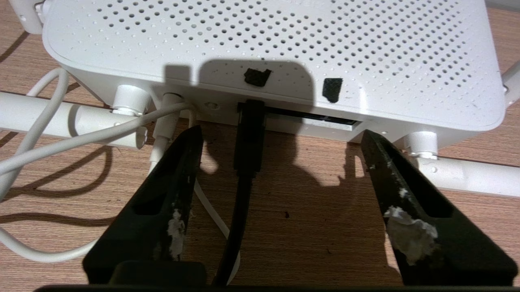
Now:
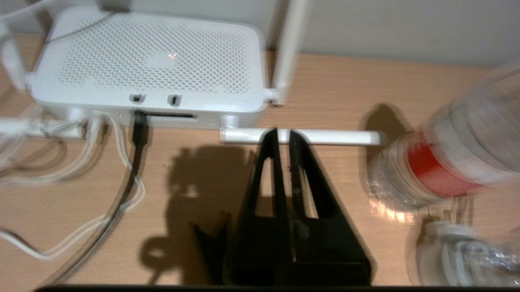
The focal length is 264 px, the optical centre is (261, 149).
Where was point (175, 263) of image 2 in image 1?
out of view
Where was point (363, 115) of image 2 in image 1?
out of view
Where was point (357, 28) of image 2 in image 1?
out of view
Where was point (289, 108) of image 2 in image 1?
hidden
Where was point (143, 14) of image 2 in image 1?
out of view
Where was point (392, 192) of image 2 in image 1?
out of view
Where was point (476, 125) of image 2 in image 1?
out of view
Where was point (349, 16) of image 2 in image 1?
out of view
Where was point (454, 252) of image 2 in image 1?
out of view
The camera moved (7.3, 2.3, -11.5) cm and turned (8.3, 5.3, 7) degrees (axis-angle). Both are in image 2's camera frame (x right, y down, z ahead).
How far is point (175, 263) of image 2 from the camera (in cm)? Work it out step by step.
Same point in image 1: out of view, so can't triangulate
Depth by eye ≈ 21.0 cm
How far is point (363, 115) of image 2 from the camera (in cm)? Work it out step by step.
Same point in image 1: out of view, so can't triangulate
Depth by eye ≈ 30.4 cm
